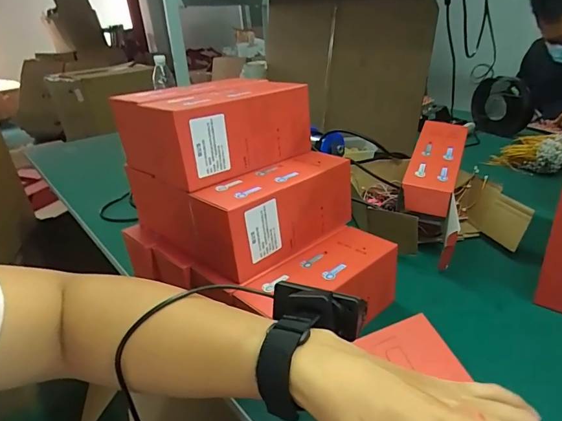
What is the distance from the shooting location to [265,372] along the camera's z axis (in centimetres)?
24.2

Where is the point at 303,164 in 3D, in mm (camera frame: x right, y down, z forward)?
(29, -56, 481)

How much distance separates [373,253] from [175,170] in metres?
0.235

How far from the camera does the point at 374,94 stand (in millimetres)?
1436

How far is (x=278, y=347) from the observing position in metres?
0.242

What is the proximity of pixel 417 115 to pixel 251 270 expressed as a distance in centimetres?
114.6

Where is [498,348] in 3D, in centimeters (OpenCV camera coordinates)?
(24.7, 15.8, 42.5)

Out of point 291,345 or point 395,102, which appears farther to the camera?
point 395,102

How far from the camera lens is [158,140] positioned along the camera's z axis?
0.428m

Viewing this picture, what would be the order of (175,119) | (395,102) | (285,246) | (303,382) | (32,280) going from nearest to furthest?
(303,382) < (32,280) < (175,119) < (285,246) < (395,102)

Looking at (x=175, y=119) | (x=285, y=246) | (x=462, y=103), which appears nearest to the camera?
(x=175, y=119)

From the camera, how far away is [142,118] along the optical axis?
1.408 ft

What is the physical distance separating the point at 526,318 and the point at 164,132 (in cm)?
45.7

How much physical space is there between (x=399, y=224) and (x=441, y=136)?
19.9cm

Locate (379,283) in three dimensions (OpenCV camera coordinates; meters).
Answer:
(0.113, 0.084, 0.444)

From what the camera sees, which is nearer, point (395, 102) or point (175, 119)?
point (175, 119)

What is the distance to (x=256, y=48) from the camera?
7.010 feet

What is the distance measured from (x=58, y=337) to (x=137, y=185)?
0.783ft

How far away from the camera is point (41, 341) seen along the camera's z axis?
0.310m

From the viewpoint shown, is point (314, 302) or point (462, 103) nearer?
point (314, 302)

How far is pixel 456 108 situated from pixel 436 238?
0.868m

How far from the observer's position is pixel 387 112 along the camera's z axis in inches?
58.28

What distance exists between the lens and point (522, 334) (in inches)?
16.92
